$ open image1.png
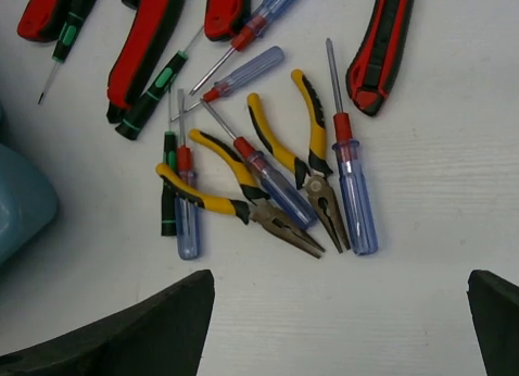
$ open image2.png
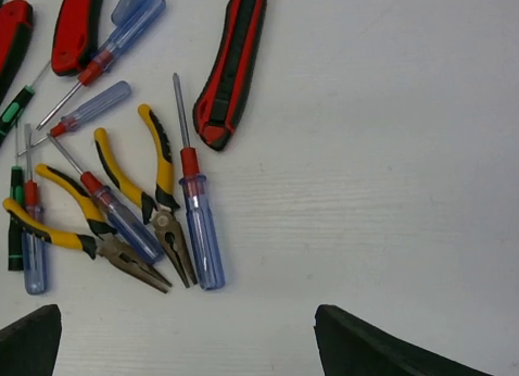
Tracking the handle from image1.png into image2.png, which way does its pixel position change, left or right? Left.
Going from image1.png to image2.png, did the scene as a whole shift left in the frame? Yes.
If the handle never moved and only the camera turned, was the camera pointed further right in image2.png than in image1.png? Yes.
